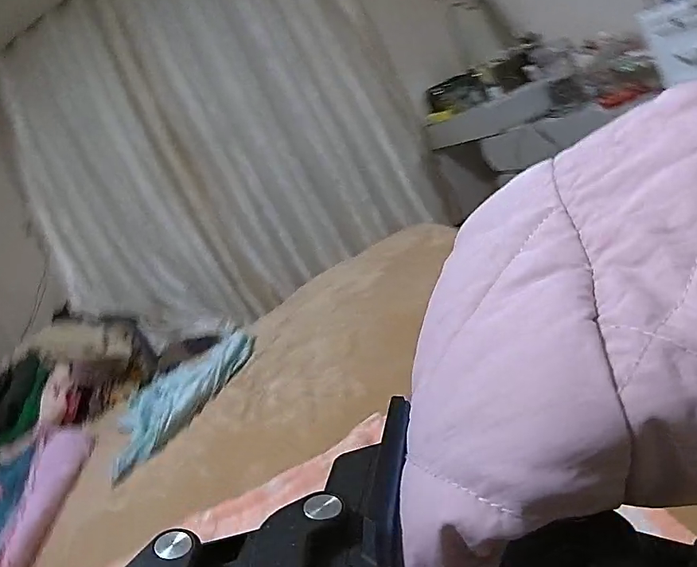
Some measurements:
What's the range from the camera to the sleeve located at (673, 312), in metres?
Close to 0.058 m.
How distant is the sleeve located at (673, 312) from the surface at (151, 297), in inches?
Looks like 112.6 in.
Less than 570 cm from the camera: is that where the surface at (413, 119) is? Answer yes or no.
yes
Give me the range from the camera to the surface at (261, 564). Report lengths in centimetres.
That's 6.5 cm.
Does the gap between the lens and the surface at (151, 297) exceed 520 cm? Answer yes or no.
no
